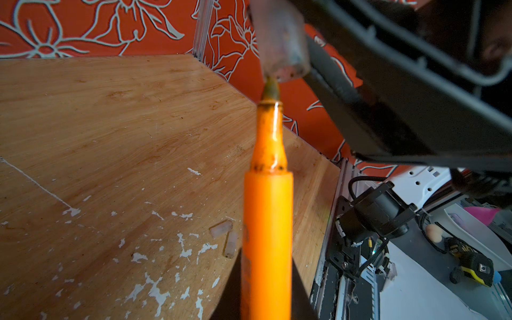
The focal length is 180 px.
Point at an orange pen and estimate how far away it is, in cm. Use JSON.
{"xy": [269, 179], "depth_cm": 4.9}
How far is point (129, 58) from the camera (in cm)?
52.8
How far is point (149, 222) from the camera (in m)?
0.273
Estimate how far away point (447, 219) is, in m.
0.573
